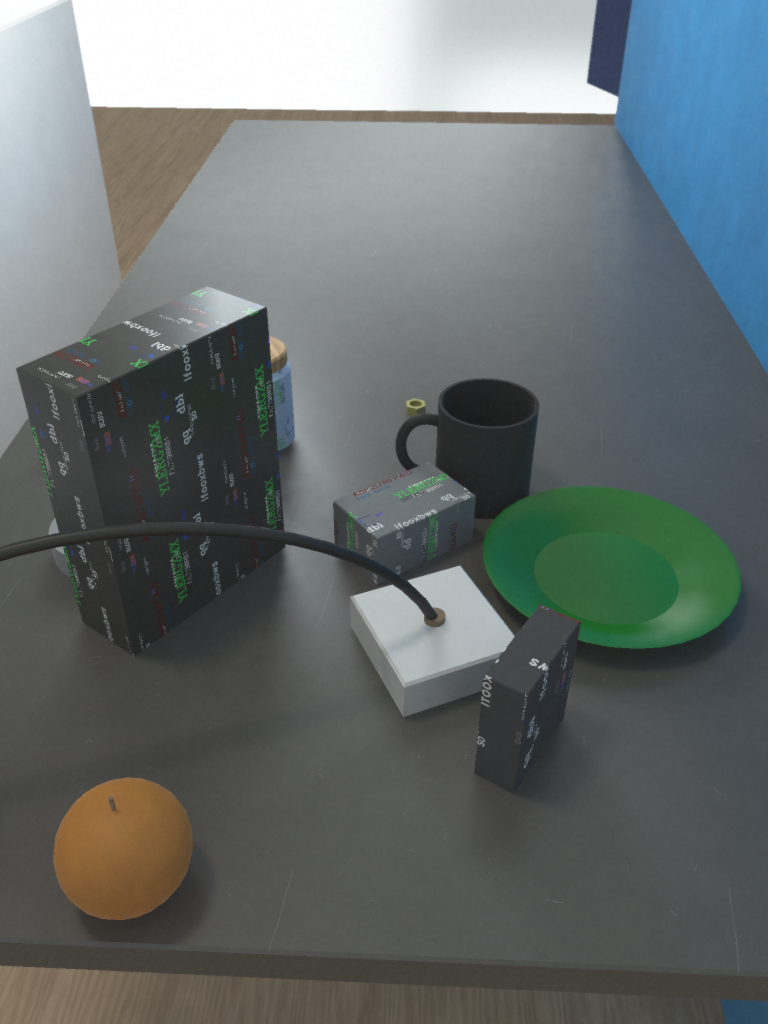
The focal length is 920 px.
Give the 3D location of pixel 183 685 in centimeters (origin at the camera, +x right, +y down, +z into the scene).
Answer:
(-14.3, 12.4, 65.5)

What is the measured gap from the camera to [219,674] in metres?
0.664

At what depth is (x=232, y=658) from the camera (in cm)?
67.6

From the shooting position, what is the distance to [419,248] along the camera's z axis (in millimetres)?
1342

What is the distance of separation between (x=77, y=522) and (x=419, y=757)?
0.280 m

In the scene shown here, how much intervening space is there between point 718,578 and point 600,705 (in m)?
0.164

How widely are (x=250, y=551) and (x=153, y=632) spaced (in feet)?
0.343

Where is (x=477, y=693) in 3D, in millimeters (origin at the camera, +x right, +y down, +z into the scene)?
(66, 128, 650)

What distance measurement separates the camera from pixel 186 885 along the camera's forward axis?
53.1 cm

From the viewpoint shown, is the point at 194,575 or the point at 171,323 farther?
the point at 194,575

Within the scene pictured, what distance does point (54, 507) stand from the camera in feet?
2.095

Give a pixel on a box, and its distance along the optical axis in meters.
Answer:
[525, 697], 0.528 meters

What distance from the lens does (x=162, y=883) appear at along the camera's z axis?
488mm

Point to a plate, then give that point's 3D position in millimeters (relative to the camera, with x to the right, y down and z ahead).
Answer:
(613, 565), at (189, 44, 757)

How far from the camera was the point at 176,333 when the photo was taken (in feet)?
2.020

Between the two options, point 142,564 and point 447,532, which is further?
point 447,532

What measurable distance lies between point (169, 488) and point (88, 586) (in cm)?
10.0

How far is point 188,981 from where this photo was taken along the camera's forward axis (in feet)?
3.751

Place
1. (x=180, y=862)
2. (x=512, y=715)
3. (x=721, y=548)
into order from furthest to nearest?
(x=721, y=548)
(x=512, y=715)
(x=180, y=862)
